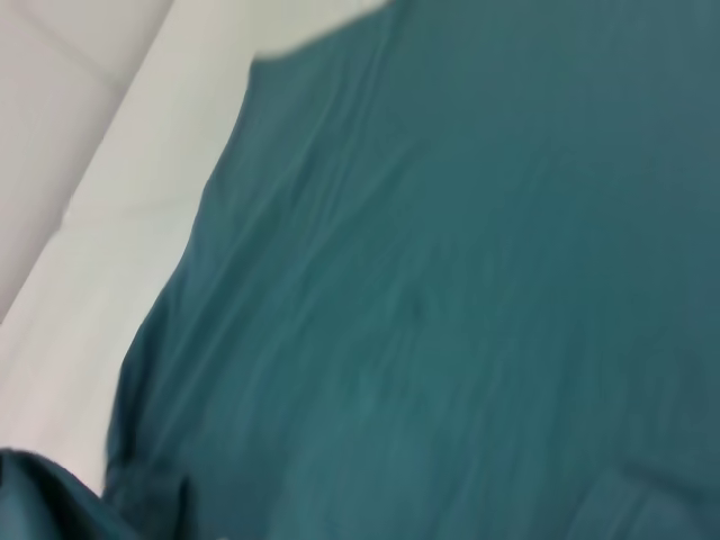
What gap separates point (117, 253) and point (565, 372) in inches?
20.72

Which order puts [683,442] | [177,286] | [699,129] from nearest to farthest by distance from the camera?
[683,442] < [699,129] < [177,286]

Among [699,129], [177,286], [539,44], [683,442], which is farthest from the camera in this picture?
[177,286]

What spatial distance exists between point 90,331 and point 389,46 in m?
0.386

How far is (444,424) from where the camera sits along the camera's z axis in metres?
0.355

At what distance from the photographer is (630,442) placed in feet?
0.957

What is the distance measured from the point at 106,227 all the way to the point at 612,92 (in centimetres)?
57.1

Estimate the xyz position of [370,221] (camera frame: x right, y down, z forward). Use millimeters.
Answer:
(3, -37, 477)

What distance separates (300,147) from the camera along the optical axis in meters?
0.587

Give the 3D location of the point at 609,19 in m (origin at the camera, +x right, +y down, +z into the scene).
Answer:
(0.151, -0.158, 0.429)

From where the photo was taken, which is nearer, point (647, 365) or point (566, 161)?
point (647, 365)

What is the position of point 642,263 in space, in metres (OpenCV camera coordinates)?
(0.133, -0.005, 0.330)

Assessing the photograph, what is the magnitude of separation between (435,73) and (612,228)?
0.224 meters

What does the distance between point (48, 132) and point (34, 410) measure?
41.0cm

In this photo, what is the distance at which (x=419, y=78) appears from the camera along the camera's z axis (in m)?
0.529

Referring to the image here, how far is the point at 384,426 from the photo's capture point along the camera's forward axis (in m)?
0.379

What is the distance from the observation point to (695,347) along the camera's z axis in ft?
0.966

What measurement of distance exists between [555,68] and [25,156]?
2.310ft

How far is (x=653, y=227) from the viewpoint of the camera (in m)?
0.336

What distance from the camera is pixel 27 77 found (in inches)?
34.47

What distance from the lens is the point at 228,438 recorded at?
0.453m

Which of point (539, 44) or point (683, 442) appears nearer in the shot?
point (683, 442)

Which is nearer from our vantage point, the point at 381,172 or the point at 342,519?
the point at 342,519
